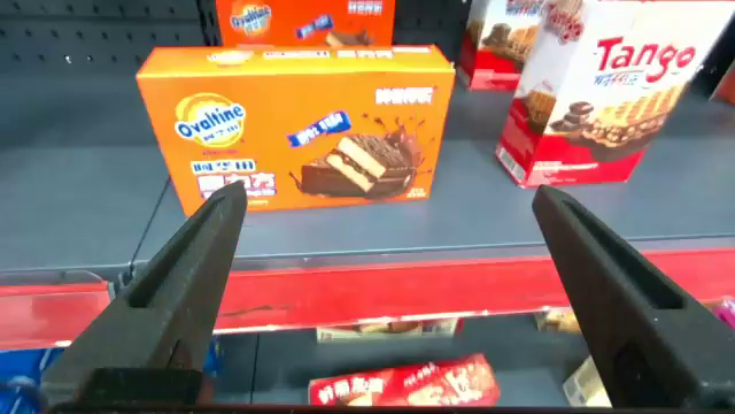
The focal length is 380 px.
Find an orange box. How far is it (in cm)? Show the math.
Location: (301, 124)
Opposite edges: (155, 131), (442, 127)
Apparent size = √((442 − 155)² + (131 − 127)²) = 287 px
Actual size ≈ 18.5 cm
Distance = focal length × actual size ÷ apparent size = 380 × 18.5 ÷ 287 = 24.5 cm
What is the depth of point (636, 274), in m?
0.085
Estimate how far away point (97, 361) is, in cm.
6.3
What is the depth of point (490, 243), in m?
0.260
